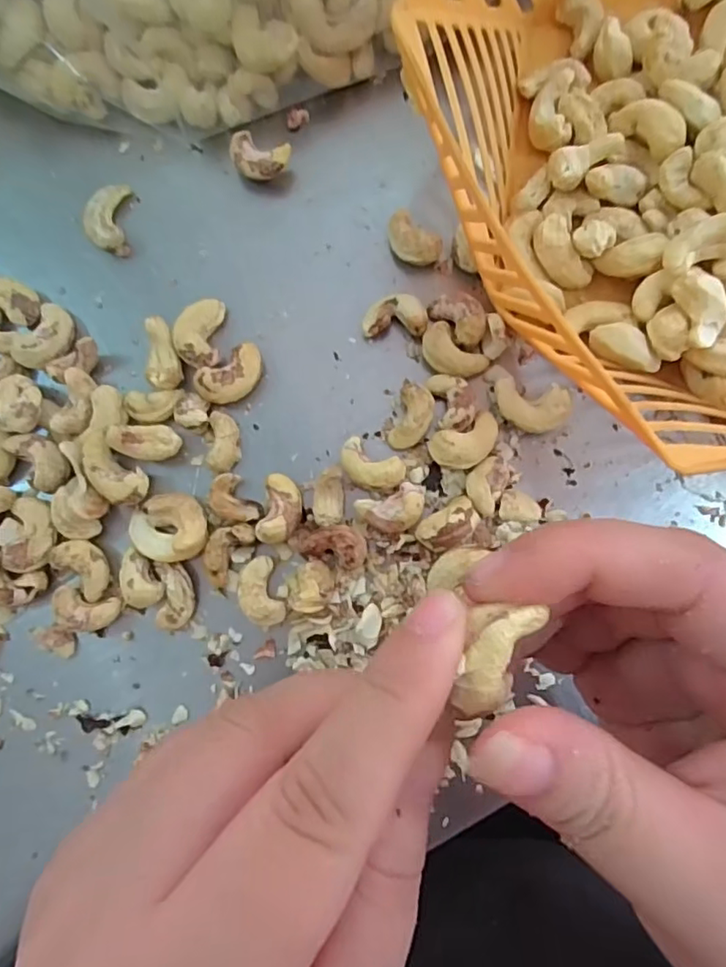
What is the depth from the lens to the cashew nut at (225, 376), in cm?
22.1
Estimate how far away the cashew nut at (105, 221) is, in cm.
23.6
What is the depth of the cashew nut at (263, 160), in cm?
23.2
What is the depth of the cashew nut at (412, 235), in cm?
22.4
